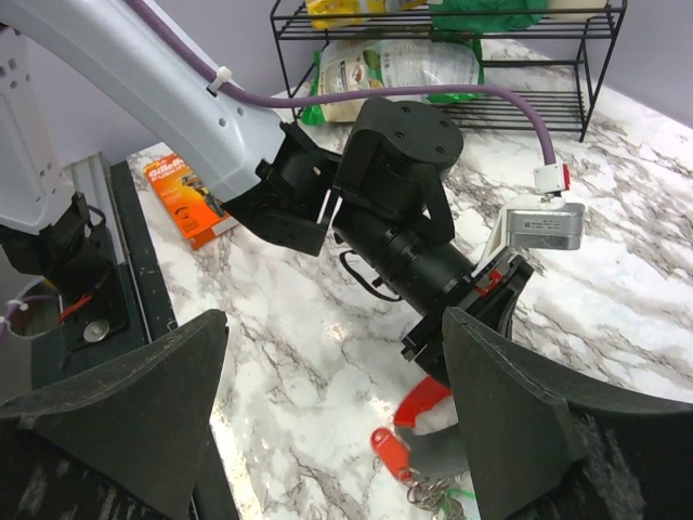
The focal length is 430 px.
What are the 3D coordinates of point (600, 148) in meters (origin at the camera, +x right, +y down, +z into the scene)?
(0.339, -0.153, 0.568)

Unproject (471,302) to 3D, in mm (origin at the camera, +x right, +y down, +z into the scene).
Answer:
(81, 27, 282)

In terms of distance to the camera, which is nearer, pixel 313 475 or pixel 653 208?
pixel 313 475

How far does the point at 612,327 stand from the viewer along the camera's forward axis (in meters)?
0.413

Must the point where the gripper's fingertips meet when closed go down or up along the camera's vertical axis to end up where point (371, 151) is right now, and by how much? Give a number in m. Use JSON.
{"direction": "up", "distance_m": 0.090}

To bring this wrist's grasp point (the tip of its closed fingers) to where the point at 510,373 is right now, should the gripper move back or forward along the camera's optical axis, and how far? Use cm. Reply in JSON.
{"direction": "back", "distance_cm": 6.2}

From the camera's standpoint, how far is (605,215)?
49.9cm

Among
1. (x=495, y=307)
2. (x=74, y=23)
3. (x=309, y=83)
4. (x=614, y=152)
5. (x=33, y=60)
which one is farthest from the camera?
(x=309, y=83)

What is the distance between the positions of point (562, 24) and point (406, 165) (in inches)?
16.23

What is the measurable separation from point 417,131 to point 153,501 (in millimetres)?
238

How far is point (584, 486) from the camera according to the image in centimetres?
6.2

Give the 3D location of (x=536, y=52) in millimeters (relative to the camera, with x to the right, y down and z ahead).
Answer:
(323, -362, 726)

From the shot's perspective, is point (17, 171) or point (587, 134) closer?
point (17, 171)

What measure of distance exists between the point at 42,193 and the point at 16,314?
227 mm

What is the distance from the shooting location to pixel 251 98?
0.944 ft

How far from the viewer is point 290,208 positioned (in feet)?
0.999

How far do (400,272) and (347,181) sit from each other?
76 millimetres

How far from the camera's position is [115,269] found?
54.8 centimetres

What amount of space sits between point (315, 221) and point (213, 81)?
114 mm

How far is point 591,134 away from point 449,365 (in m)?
0.582

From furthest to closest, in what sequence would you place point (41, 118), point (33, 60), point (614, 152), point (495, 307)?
1. point (33, 60)
2. point (614, 152)
3. point (41, 118)
4. point (495, 307)

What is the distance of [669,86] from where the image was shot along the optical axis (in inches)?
22.80

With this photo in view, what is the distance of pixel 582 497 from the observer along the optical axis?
0.064m

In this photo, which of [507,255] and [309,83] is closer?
[507,255]

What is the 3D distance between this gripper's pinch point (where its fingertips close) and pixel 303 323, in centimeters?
32.2

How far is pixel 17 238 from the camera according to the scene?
420mm

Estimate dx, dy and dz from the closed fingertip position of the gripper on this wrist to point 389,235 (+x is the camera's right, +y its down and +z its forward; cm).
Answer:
(3.5, -3.9, 15.8)
